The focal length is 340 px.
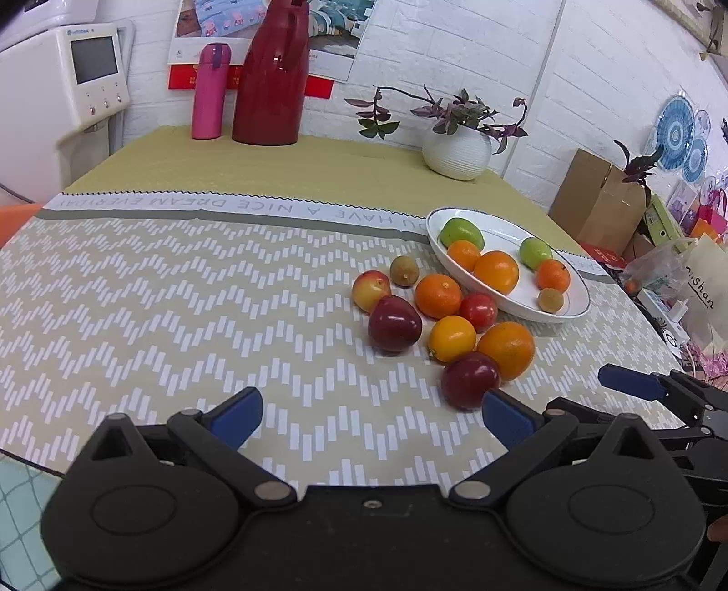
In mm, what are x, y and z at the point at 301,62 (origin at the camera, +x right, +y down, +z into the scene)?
(-132, -459, 488)

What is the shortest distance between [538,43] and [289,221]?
0.78 meters

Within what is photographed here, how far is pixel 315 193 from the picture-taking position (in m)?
0.41

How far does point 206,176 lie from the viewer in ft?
1.28

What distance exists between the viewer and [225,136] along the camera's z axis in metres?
0.56

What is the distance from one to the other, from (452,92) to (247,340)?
0.73m

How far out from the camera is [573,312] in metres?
0.31

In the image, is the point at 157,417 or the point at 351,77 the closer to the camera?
the point at 157,417

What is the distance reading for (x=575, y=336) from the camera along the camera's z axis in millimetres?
312

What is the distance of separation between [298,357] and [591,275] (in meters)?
0.47

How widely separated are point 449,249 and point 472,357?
0.498ft

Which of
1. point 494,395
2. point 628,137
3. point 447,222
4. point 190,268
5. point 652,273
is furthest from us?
point 628,137

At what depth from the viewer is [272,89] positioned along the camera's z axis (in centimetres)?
49.2

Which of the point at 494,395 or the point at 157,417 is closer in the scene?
the point at 494,395

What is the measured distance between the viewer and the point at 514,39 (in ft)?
1.82

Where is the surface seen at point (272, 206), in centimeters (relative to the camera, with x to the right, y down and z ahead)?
(-11.5, -11.9, 35.9)

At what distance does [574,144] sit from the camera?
75.7cm

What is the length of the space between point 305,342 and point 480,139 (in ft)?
1.82

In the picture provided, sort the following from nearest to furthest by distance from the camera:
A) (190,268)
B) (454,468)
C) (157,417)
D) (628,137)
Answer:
(157,417) < (454,468) < (190,268) < (628,137)

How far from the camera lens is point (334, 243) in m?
0.33

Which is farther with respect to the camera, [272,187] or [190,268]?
[272,187]

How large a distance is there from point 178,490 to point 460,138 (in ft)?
2.17

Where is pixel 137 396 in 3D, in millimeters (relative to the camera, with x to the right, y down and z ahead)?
(-136, 49, 156)
